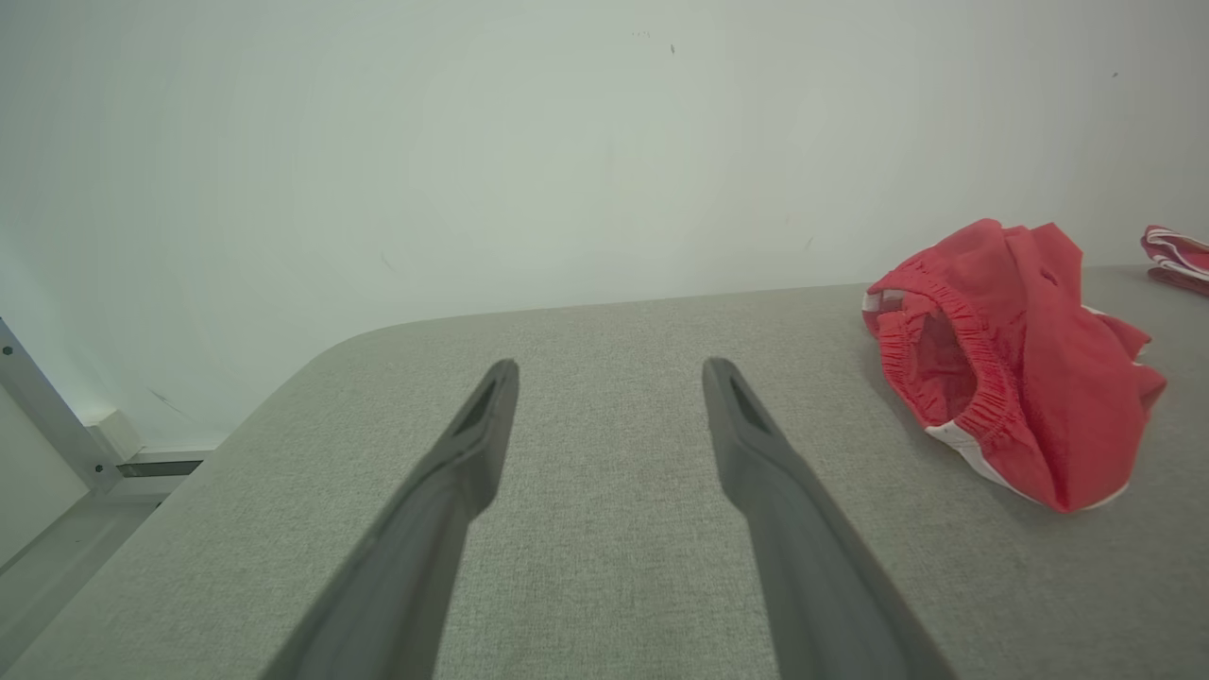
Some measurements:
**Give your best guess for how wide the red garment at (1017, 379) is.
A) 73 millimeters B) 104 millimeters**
B)

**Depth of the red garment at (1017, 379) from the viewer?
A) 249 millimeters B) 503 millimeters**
A)

